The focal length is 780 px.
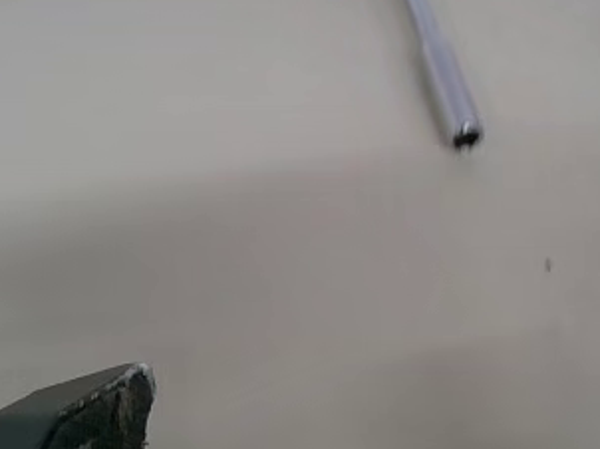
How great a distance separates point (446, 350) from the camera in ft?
0.49

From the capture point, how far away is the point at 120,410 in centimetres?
8.9

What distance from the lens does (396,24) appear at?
20.9cm

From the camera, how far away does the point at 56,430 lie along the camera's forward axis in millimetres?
74

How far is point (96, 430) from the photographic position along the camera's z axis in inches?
3.24

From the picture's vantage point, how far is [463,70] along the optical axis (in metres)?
0.20

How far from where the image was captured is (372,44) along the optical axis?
203 mm

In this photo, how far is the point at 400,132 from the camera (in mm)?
186
